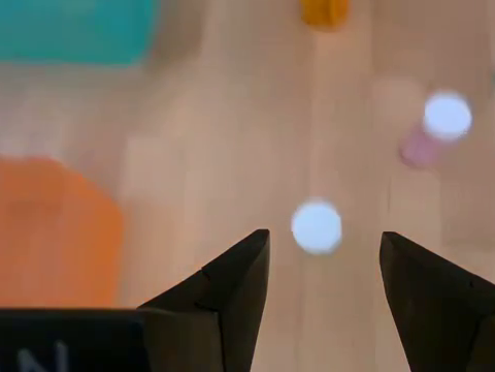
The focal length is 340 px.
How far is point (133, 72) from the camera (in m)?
0.262
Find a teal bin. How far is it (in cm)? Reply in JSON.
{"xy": [30, 31], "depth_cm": 22.4}
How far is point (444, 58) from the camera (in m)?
0.261
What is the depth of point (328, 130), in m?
0.248
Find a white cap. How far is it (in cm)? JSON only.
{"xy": [448, 114], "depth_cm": 18.5}
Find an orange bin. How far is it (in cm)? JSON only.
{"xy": [43, 223], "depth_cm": 23.0}
